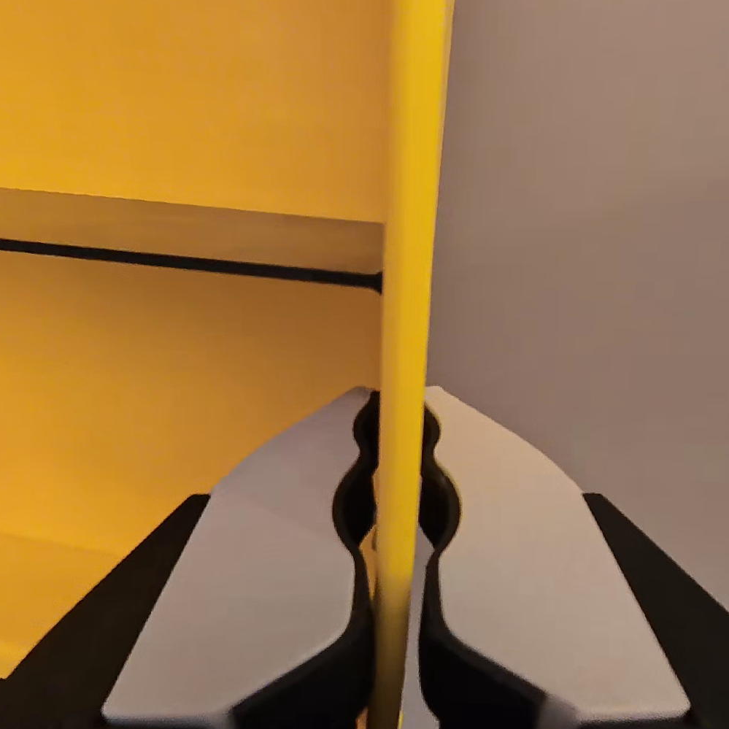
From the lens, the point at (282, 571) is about 8.0 cm away.
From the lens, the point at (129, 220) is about 15.1 cm away.
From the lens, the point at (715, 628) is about 6.7 cm away.
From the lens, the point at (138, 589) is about 7.8 cm away.
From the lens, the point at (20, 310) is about 19.7 cm away.
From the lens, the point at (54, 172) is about 18.1 cm away.
